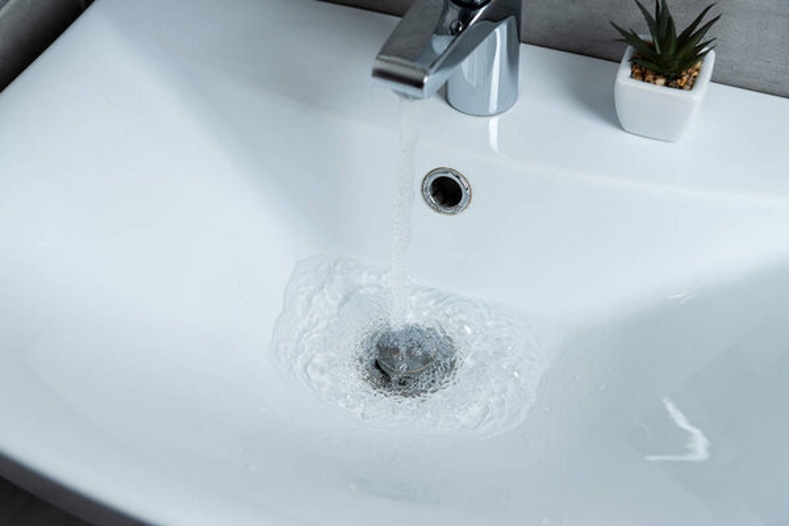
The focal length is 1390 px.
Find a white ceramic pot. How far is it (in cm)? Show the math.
Pixel: (658, 101)
Opposite edges: (617, 107), (704, 96)
Size in the image = sqrt((704 - 617)^2 + (107 - 96)^2) = 88 px
Real size: about 5.9 cm
Distance from the camera = focal length * real size / size in the image = 1390 * 5.9 / 88 = 93.2 cm
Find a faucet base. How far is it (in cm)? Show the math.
Pixel: (488, 75)
Opposite edges: (466, 113), (516, 20)
Size in the image = sqrt((516 - 466)^2 + (113 - 20)^2) = 106 px
Real size: about 7.5 cm
Distance from the camera = focal length * real size / size in the image = 1390 * 7.5 / 106 = 98.3 cm
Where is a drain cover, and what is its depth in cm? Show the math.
Pixel: (410, 359)
Opposite edges: (367, 362), (454, 358)
Size in the image = sqrt((454 - 367)^2 + (362 - 358)^2) = 87 px
Real size: about 6.1 cm
Distance from the camera = focal length * real size / size in the image = 1390 * 6.1 / 87 = 97.5 cm
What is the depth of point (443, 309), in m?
1.01
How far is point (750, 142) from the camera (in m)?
0.97
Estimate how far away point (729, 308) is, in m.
0.92
